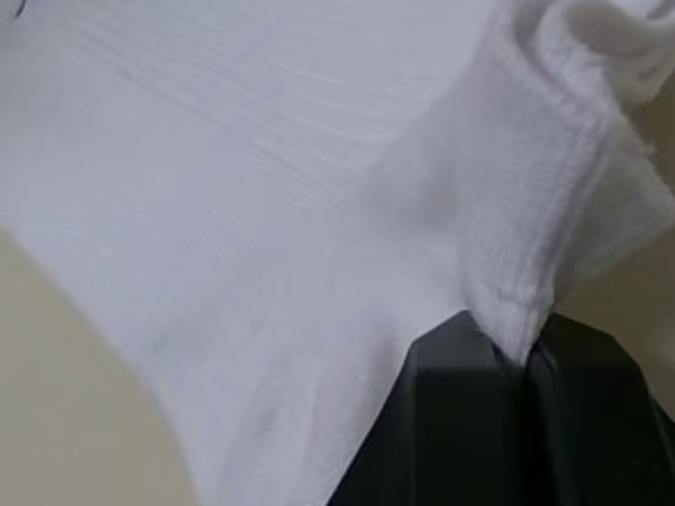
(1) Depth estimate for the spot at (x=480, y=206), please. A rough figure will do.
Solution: 9cm.
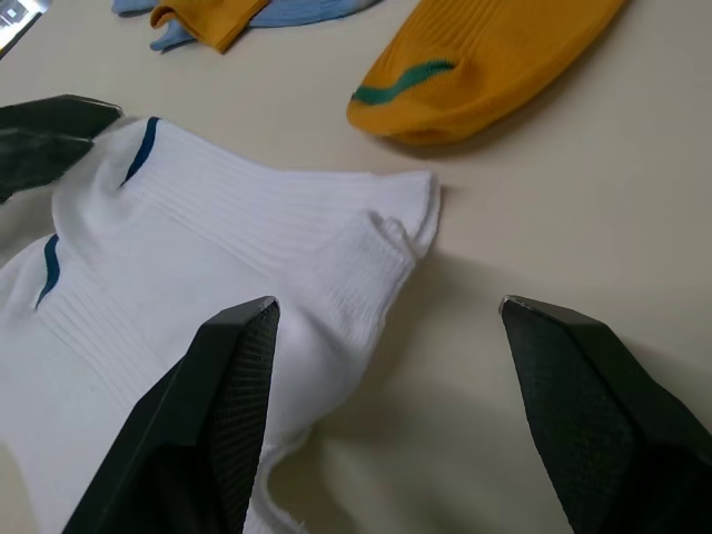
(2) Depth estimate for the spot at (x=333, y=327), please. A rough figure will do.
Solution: 12cm.
